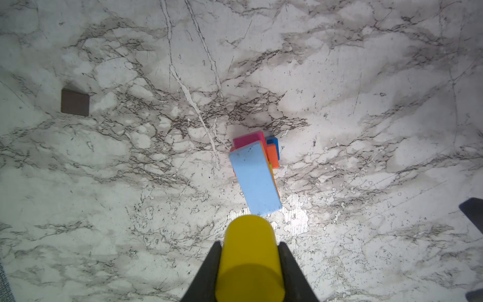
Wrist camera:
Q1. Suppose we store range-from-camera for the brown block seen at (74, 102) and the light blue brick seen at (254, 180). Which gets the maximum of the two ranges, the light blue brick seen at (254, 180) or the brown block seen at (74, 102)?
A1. the brown block

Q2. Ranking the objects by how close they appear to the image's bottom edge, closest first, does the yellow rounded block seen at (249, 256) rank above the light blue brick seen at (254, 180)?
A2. yes

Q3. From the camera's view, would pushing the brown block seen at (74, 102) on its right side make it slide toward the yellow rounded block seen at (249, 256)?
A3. no

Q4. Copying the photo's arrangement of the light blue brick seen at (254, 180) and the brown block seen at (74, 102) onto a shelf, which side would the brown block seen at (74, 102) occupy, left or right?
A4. left

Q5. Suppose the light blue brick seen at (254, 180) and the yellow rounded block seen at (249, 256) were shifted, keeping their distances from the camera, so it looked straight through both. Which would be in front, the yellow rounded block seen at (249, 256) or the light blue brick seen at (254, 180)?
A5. the yellow rounded block

